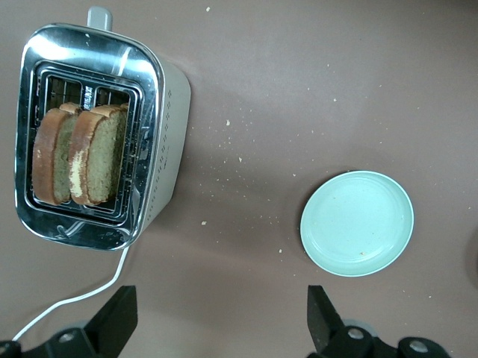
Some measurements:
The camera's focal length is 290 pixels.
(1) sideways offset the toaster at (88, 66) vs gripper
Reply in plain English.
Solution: 0.148 m to the left to line up with the toaster.
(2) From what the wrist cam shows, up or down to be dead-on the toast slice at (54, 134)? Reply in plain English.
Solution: It has to go up to point at the toast slice at (54, 134).
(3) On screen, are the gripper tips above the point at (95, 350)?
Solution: Yes.
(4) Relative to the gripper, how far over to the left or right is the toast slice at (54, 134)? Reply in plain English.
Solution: For the toast slice at (54, 134): 0.168 m to the left.
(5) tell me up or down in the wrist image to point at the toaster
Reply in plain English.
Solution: Nudge it up.
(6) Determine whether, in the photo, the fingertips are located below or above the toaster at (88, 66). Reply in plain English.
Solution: The fingertips appear below the toaster at (88, 66) in the photo.
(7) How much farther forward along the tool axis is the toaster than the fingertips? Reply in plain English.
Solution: About 0.147 m along the axis.
